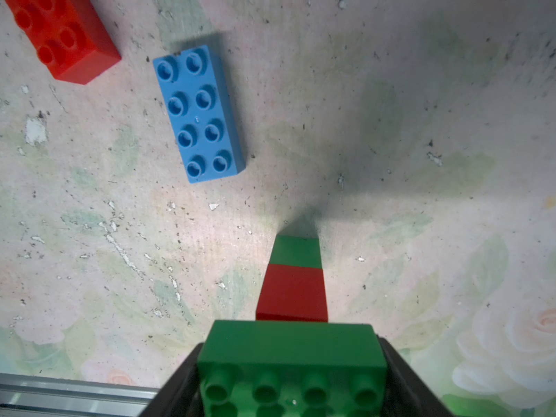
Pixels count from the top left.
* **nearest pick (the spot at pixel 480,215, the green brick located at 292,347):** the green brick located at 292,347
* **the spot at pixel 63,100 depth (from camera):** 0.163 m
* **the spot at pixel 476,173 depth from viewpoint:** 0.146 m
